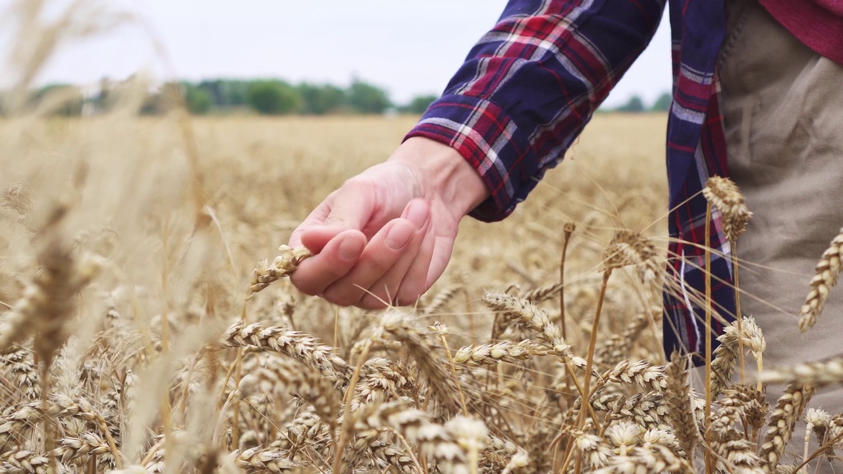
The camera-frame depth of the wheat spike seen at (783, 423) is 61 centimeters.
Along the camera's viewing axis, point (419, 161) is 89 centimeters out.
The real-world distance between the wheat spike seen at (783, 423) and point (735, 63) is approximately 40 centimeters.
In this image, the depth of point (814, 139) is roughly 81 centimeters.
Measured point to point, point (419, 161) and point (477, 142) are 6 centimeters apart.
